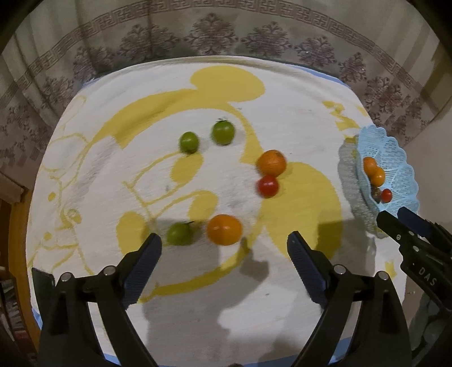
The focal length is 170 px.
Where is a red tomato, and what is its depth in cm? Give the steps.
Pixel: (267, 186)
Endpoints: (257, 191), (278, 182)
Apparent size = √((278 - 257)² + (191 - 182)²) = 23 px
True size ≈ 3.0 cm
Depth = focal length × true size / apparent size = 170 × 3.0 / 23 = 22.2 cm
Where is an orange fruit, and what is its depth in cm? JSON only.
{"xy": [224, 229], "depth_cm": 18.9}
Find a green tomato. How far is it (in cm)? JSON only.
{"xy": [178, 233], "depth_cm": 18.9}
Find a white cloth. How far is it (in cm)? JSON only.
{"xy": [198, 310], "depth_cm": 17.5}
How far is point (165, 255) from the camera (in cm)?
19.7
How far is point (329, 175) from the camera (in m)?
0.249
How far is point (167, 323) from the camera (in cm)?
16.4
